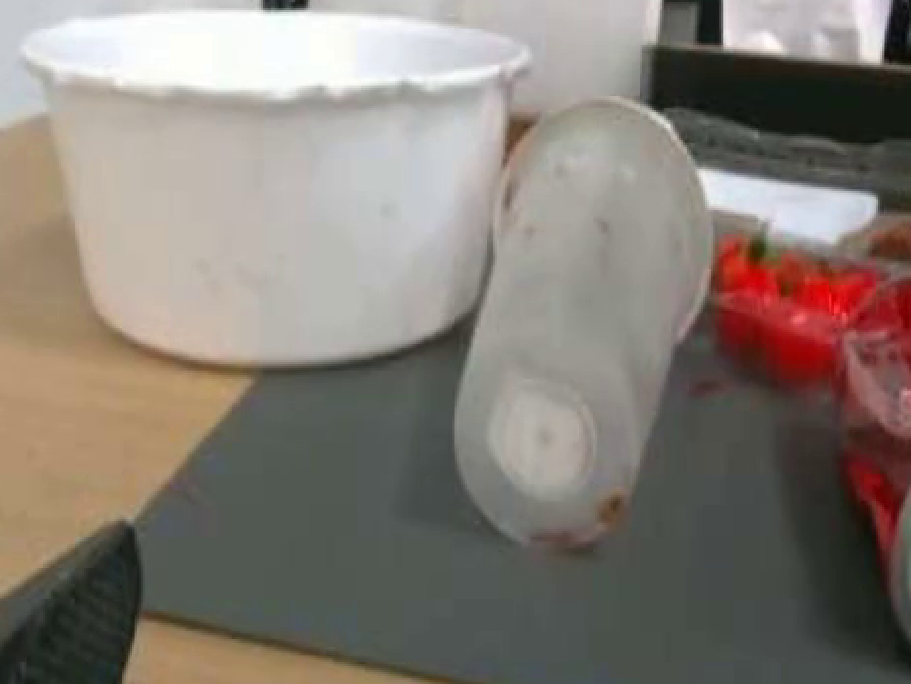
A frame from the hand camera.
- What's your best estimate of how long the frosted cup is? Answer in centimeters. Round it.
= 15
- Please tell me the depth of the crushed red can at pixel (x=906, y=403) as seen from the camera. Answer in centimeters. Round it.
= 30
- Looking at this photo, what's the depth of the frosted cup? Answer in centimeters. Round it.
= 32
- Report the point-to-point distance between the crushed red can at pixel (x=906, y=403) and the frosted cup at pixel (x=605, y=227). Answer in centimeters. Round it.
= 10
